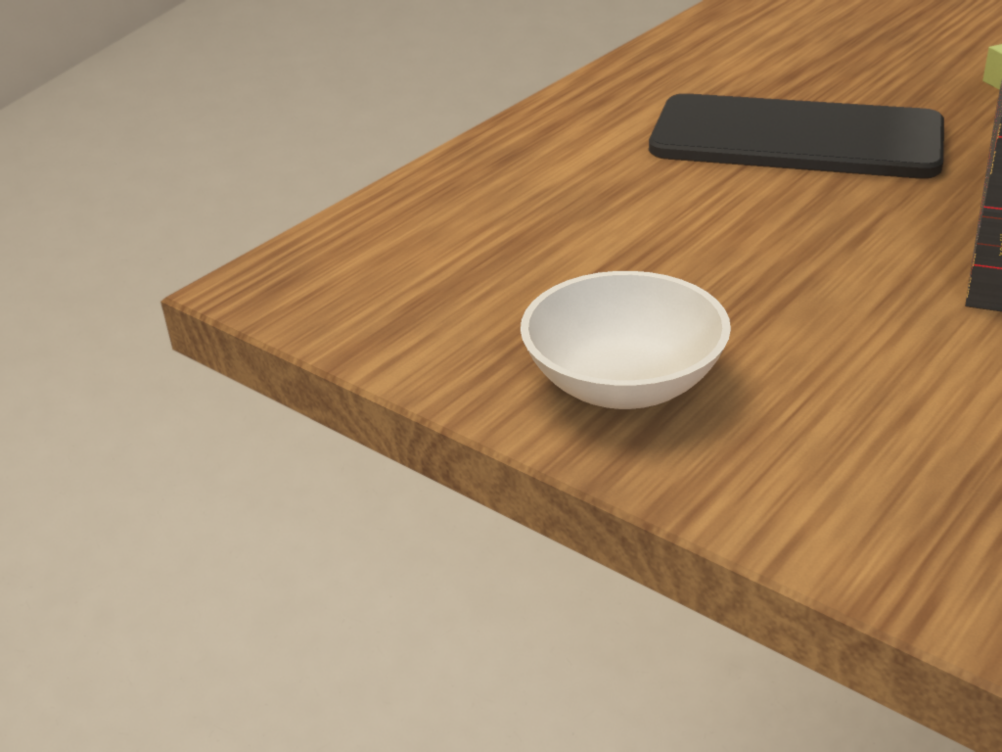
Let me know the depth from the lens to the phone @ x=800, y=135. 629 mm.
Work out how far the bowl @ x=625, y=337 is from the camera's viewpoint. 493 mm.
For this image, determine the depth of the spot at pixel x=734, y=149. 621 mm.
